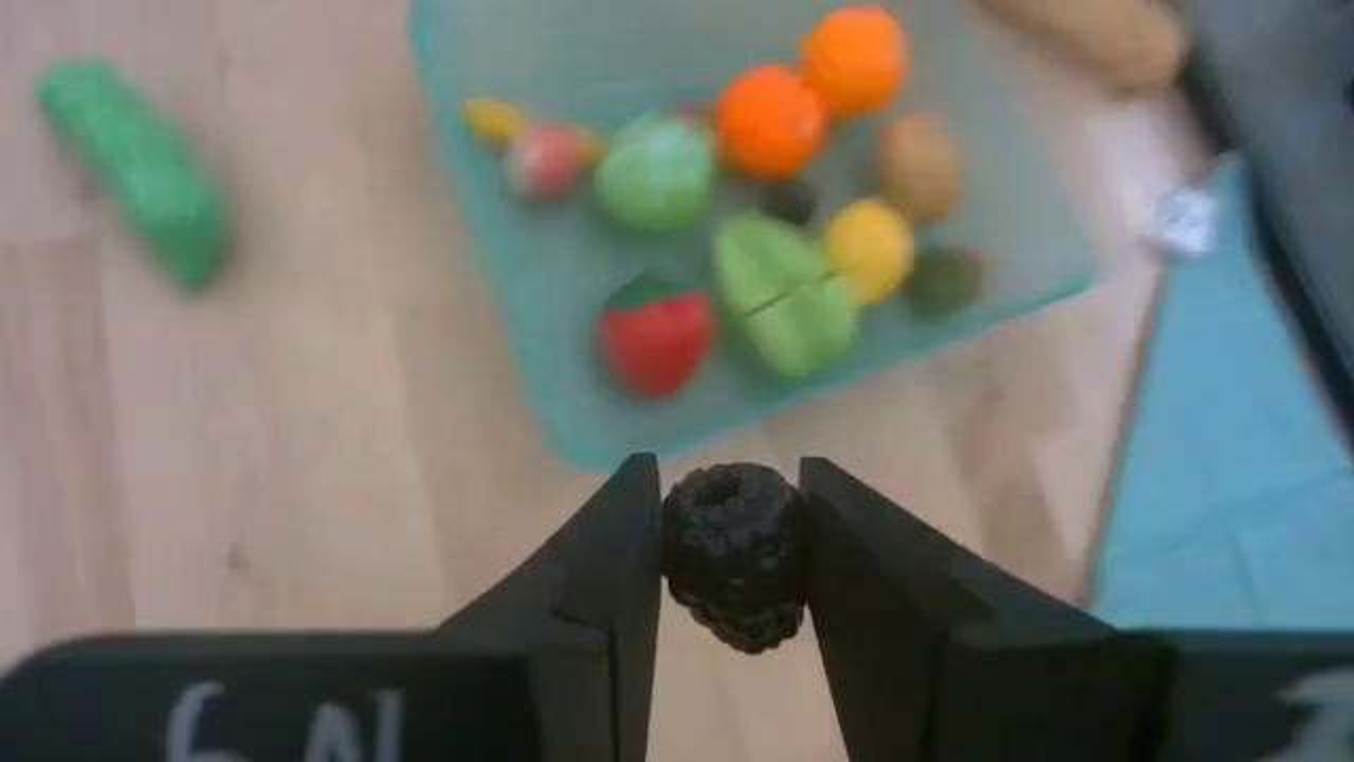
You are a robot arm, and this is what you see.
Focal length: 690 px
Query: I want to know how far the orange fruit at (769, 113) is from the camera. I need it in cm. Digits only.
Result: 31.5
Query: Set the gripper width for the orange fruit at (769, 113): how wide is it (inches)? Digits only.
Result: 1.9
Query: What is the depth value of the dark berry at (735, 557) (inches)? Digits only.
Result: 3.6
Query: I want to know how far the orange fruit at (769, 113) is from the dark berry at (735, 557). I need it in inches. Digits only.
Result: 10.6
